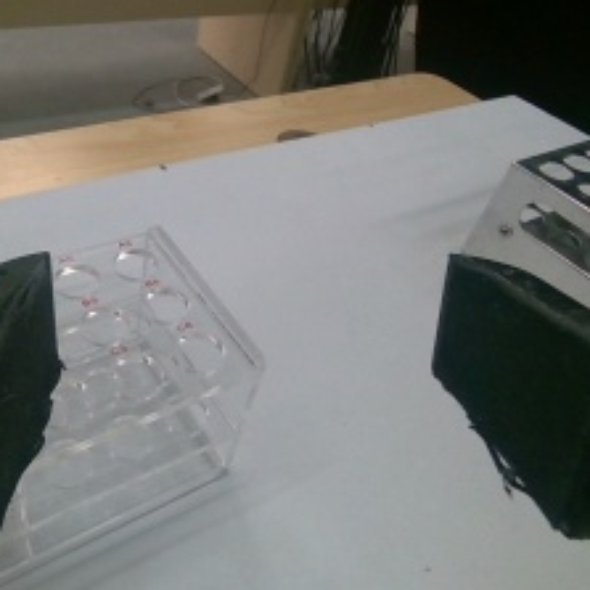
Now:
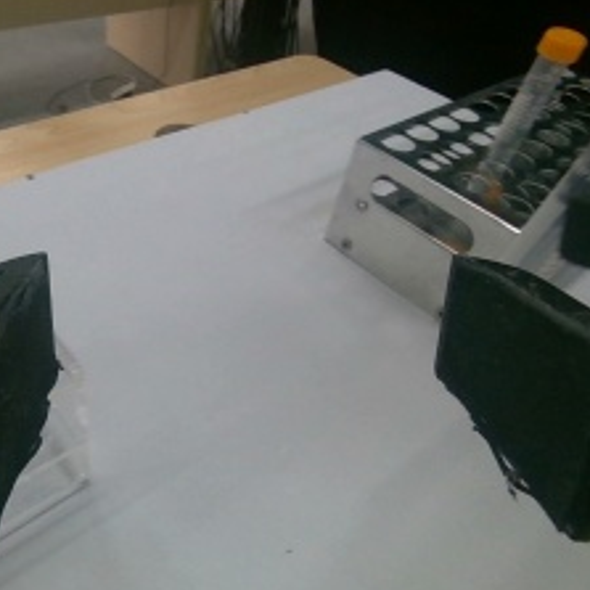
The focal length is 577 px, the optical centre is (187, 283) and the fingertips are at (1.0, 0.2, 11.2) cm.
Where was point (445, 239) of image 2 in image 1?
out of view
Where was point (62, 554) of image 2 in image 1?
[202, 538]
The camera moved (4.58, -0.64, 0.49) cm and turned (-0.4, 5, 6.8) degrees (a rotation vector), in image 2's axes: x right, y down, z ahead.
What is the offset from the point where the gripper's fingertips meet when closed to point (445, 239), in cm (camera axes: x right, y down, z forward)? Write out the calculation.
Same point in image 1: out of view, so can't triangulate
Estimated depth ≈ 30.5 cm
Right of the camera ≈ 13.8 cm
Down from the camera ≈ -2.3 cm
Offset = (right, down, depth) - fingertips = (13.8, -2.3, 30.5) - (1.0, 0.2, 11.2) = (12.8, -2.5, 19.3) cm
Between the fingers? no
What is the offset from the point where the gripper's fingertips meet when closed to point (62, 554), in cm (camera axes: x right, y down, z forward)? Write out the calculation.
Same point in image 1: (202, 538)
Lens distortion: small
With the camera's turn undone = (202, 538) rotated by (0.4, -5, -6.8) degrees = (182, 532)
Disparity in x = 182 - 62 = 120 px
Pixels from centre = 182 - 187 = -5 px
Depth = (focal length · move right - pixels from centre · move ahead) / disparity = (577 · 4.58 - (-5) · 0.49) / 120 = (2642.66 - (-2.45)) / 120 = 2645.11 / 120 = 22.0 cm
Right of the camera = (x - centre x) · depth / focal length = (62 - 187) · 22.0 / 577 = -4.8 cm
Down from the camera = (y - centre y) · depth / focal length = (554 - 283) · 22.0 / 577 = 10.3 cm
Offset = (right, down, depth) - fingertips = (-4.8, 10.3, 22.0) - (1.0, 0.2, 11.2) = (-5.8, 10.1, 10.8) cm
Between the fingers? no
